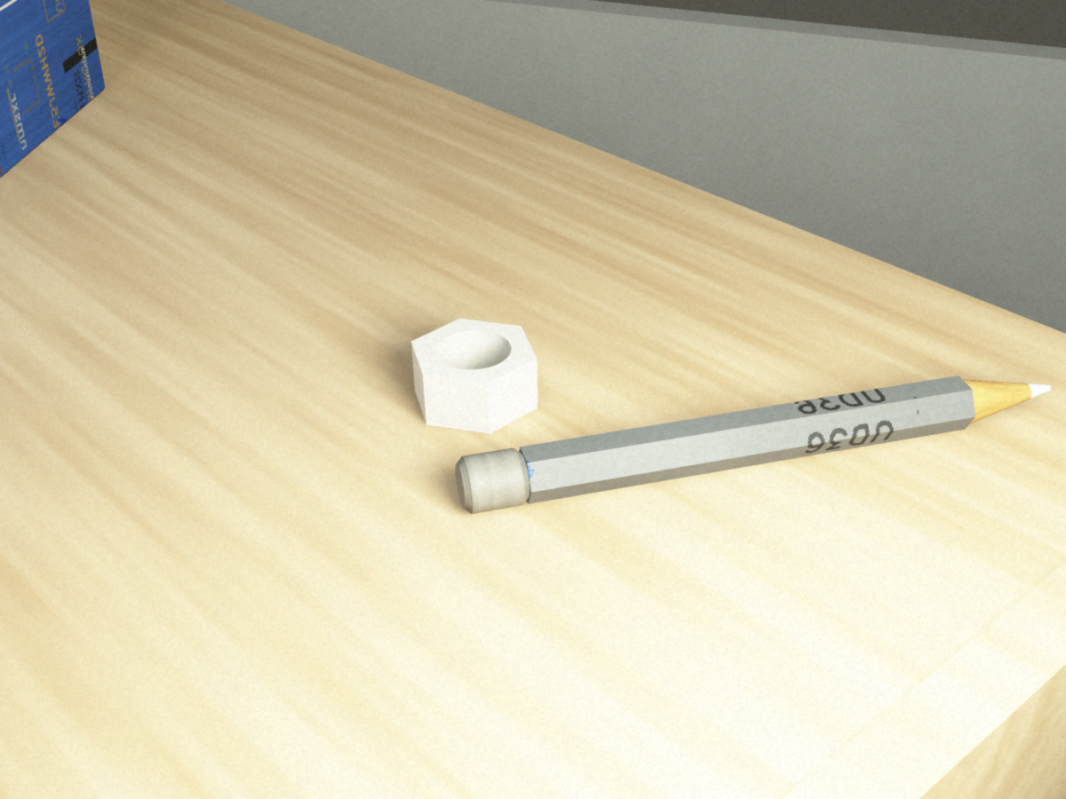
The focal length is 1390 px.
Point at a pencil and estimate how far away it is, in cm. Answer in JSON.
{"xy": [728, 441], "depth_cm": 21.6}
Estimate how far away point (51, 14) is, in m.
0.341
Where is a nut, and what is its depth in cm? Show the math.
Position in the image: (474, 389)
Edge pixels: (414, 376), (536, 376)
Span in pixels = 536 - 414 = 122 px
Physical span ≈ 2.0 cm
Distance from the camera = focal length * physical span / span in pixels = 1390 * 2.0 / 122 = 22.8 cm
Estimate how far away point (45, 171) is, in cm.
32.7
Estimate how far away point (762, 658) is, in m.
0.186
